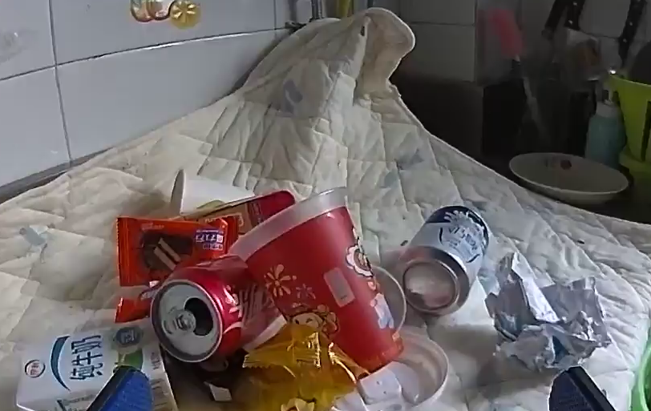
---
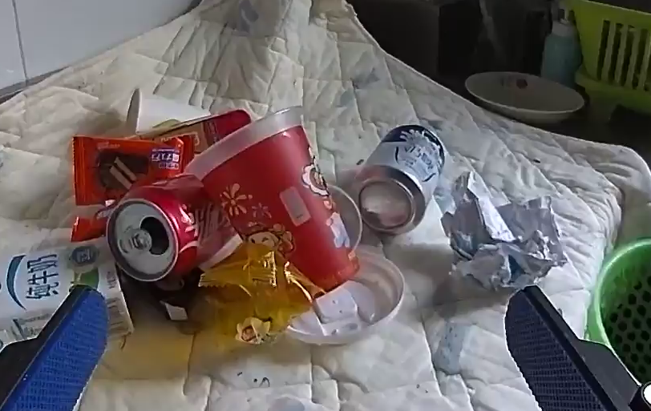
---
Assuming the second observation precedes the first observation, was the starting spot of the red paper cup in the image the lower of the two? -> no
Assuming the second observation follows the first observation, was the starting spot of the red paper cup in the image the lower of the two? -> yes
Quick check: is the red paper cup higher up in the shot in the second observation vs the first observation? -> yes
